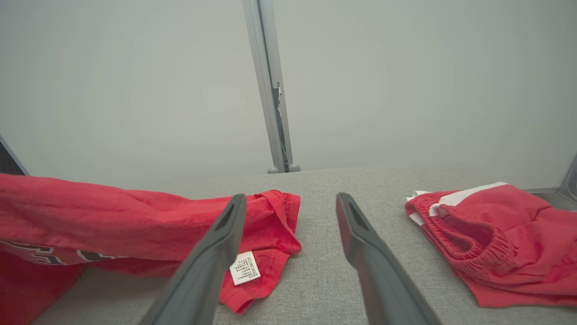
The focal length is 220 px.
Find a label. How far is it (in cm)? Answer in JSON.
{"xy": [245, 272], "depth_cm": 21.3}
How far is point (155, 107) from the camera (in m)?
0.69
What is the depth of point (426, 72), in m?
0.59
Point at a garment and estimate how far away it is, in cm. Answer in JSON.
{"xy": [503, 237], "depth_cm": 17.5}
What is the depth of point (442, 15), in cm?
52.1
